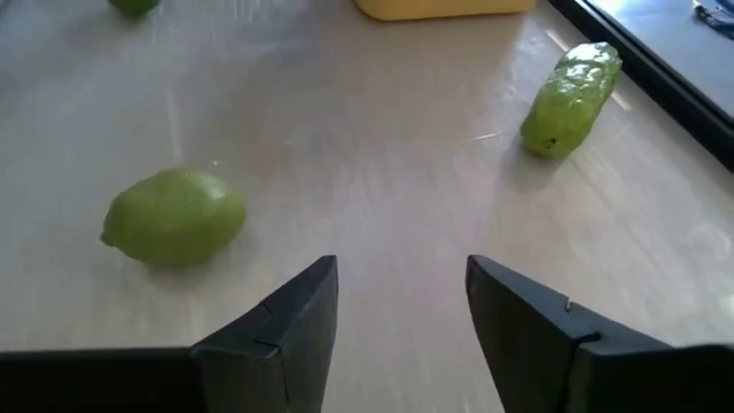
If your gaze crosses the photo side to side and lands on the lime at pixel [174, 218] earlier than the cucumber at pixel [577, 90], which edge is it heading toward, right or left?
Right
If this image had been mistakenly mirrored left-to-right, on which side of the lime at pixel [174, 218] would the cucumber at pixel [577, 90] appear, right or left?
Left
